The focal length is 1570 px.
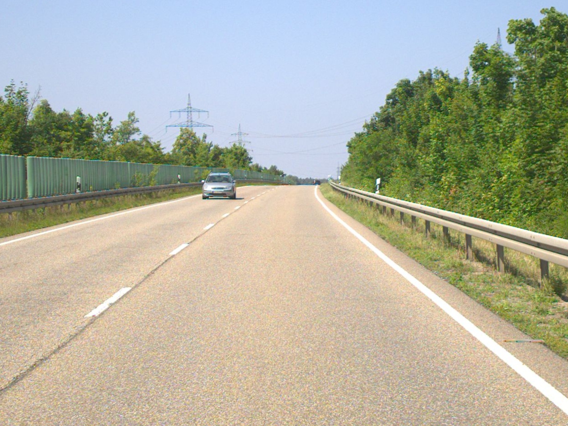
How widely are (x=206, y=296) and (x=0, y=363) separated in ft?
21.4

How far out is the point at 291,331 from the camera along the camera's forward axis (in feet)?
48.4

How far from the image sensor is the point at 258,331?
14783 mm

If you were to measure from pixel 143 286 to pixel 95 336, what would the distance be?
6064 millimetres

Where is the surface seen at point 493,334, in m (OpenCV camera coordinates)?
(1.97, 1.13, 14.75)

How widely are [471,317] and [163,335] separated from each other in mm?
3670

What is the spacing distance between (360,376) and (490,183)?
44103mm

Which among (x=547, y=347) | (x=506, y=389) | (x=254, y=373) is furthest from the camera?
(x=547, y=347)

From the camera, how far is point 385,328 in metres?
15.2

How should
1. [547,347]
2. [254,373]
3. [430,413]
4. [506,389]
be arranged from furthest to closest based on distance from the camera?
[547,347]
[254,373]
[506,389]
[430,413]

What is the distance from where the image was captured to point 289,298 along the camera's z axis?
18.8m

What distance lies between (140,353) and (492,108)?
55.8 metres

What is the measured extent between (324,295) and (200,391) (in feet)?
27.2

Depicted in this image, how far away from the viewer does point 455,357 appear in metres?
13.0

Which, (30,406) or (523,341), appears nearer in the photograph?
(30,406)

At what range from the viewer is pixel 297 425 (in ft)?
31.0

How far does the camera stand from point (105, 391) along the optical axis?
1066cm

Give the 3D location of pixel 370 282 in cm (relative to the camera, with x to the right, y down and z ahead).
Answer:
(118, 94, 2140)

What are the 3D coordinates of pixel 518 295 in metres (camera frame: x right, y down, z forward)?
(2.94, 1.02, 19.64)

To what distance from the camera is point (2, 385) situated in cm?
1109

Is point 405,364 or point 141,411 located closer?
point 141,411

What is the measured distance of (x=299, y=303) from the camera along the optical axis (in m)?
18.0

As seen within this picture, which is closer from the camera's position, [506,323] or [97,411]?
[97,411]
